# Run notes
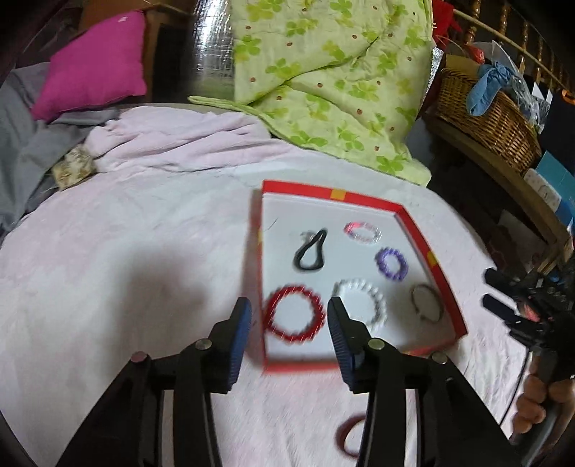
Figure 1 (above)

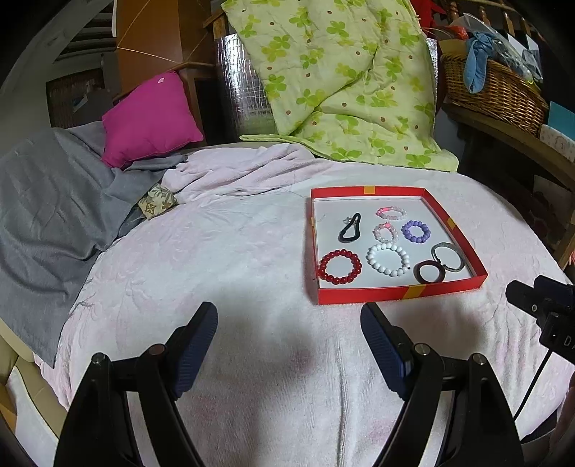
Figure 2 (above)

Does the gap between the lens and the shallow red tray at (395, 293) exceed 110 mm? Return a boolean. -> True
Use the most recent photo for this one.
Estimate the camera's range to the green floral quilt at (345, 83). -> 675 mm or so.
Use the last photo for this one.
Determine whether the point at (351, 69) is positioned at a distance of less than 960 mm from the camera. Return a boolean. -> True
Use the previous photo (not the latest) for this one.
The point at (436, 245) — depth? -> About 370 mm.
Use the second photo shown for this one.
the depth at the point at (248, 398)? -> About 185 mm from the camera.
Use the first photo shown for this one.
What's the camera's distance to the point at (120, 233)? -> About 227 mm.
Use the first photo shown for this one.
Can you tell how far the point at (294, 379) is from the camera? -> Looks like 169 mm.
